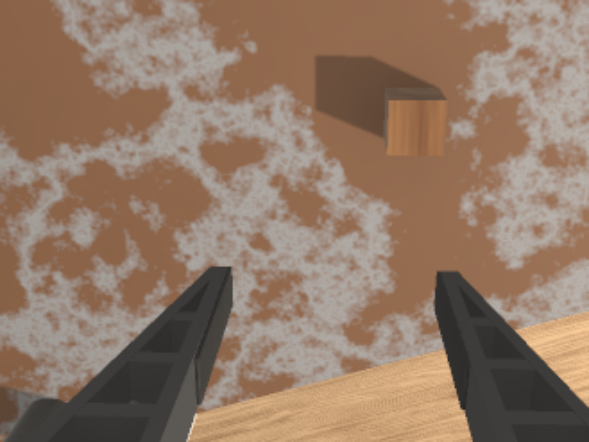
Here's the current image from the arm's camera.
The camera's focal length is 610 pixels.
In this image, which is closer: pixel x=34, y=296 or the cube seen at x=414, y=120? the cube seen at x=414, y=120
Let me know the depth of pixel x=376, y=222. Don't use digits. three hundred sixty-two millimetres
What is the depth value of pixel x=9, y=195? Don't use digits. three hundred seventy-five millimetres
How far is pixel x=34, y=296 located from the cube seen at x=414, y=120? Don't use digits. two hundred sixty-three millimetres
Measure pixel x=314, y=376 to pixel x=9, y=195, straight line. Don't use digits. two hundred nineteen millimetres
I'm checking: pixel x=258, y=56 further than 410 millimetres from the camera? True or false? false
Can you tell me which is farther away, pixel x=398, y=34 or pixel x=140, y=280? pixel x=140, y=280
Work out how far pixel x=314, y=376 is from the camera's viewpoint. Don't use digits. four hundred twelve millimetres
